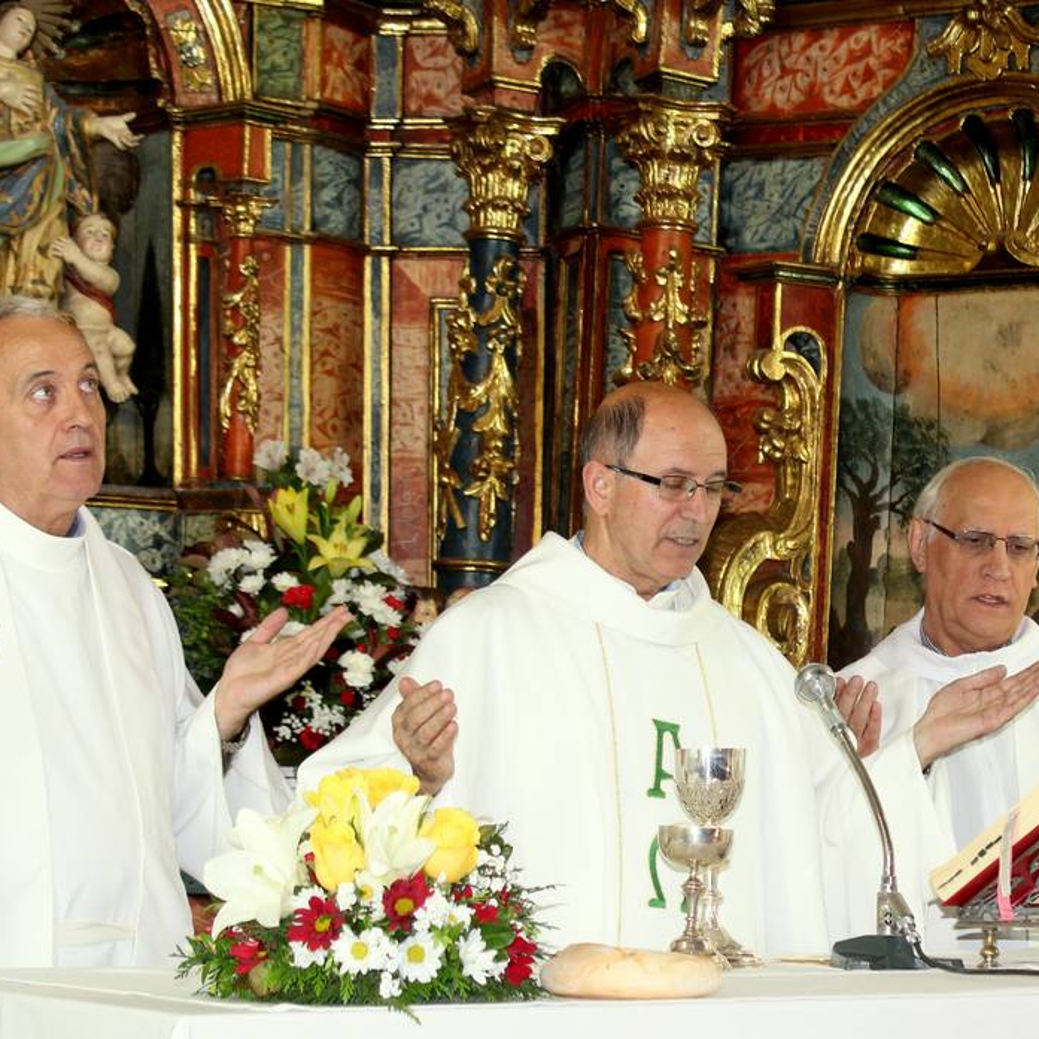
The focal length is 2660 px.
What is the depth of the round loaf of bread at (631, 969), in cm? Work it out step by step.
Endpoints: (540, 971), (723, 971)
Real span: about 26.4 cm
Span in the image = 723 - 540 = 183 px
Distance from the camera = focal length * real span / span in the image = 2660 * 26.4 / 183 = 383.7 cm
